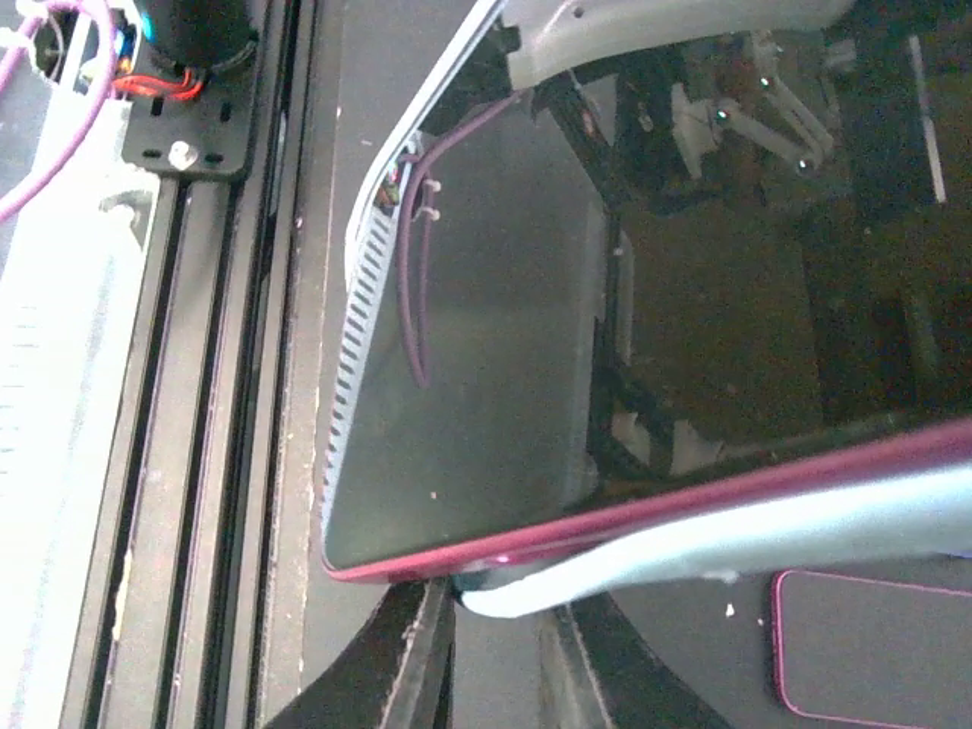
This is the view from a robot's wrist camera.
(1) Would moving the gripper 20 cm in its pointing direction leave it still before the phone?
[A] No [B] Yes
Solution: A
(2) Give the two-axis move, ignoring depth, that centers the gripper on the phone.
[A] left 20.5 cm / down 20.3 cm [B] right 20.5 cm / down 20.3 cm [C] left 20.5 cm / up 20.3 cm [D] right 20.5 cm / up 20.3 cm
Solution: B
